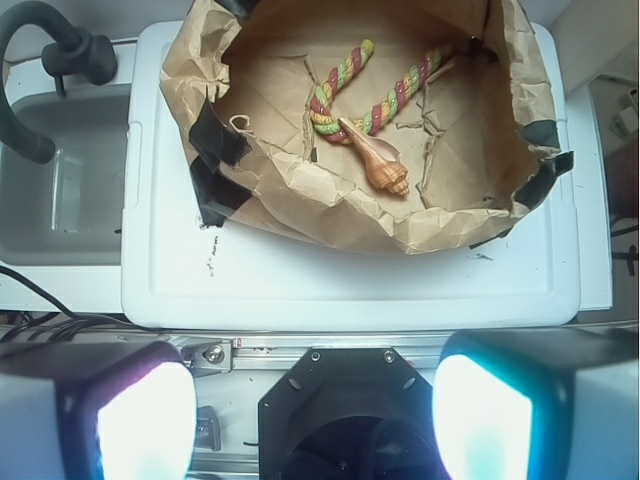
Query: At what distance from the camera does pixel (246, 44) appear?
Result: ~30.2 cm
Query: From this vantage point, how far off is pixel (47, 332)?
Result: ~28.5 cm
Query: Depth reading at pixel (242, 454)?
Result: ~27.1 cm
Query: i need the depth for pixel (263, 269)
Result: ~28.3 cm
